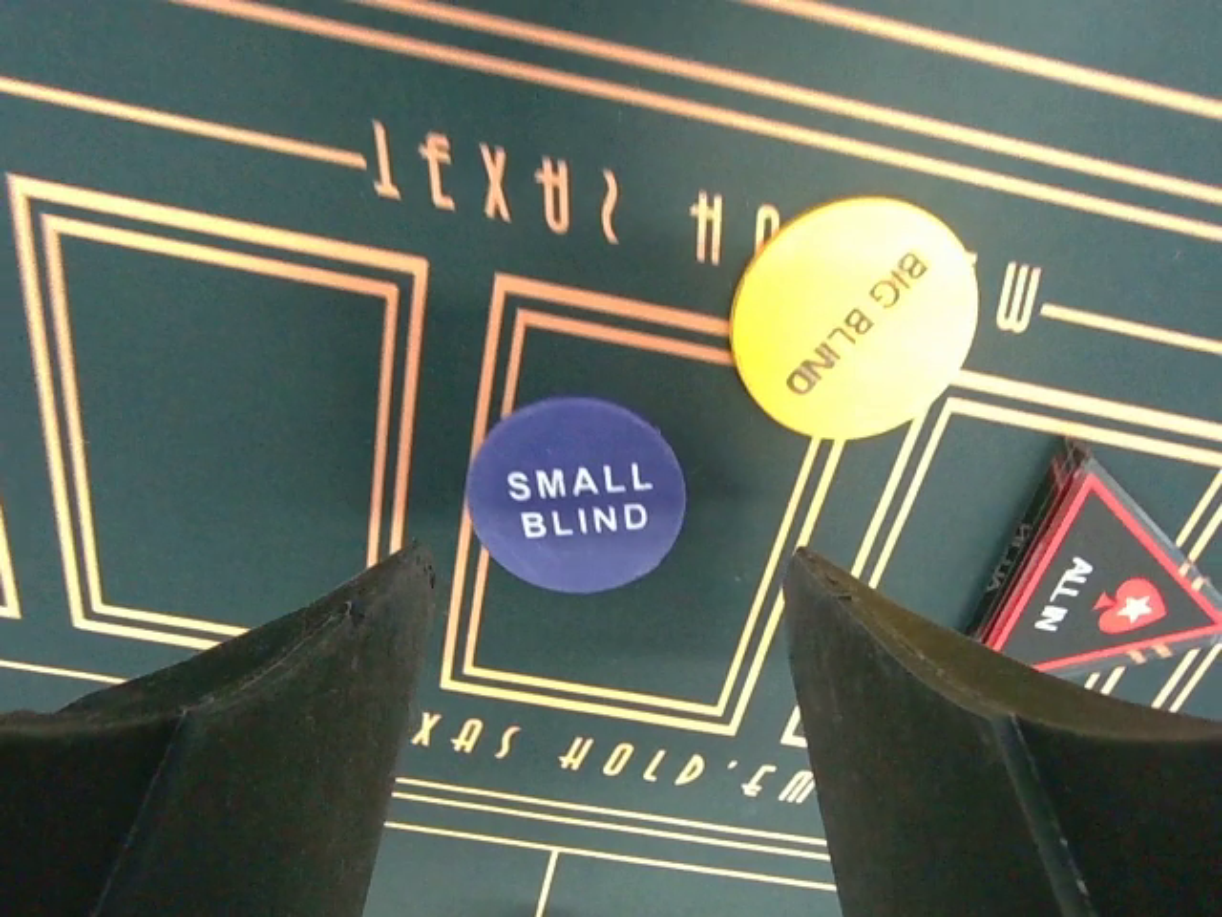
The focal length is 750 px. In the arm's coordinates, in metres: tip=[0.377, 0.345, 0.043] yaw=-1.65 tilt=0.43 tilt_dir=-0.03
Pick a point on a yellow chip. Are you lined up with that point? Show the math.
Yellow chip: at (860, 300)
Going straight down, the gripper lands at: (607, 519)
Offset right in the picture ≈ 0.049 m
Offset up in the picture ≈ 0.049 m
Picture right, in the arm's axes = (cos(yaw), sin(yaw)) = (cos(-1.65), sin(-1.65)) = (-0.079, -0.997)
Picture up, in the arm's axes = (-sin(yaw), cos(yaw)) = (0.997, -0.079)
Move = offset right × picture right + offset up × picture up = 0.049 × (-0.079, -0.997) + 0.049 × (0.997, -0.079) = (0.045, -0.053) m
Target = tip + move = (0.377, 0.345) + (0.045, -0.053) = (0.422, 0.292) m
Length of the move = √(0.045² + (-0.053)²) = 0.070 m
Lined up (within 0.02 m)? 0.070 ≥ 0.02, so no
